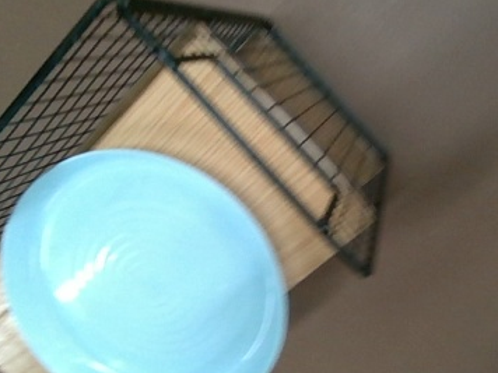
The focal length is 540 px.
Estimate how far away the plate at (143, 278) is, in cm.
30.8
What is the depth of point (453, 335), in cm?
50.4
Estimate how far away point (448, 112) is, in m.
0.45
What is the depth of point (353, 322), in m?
0.52
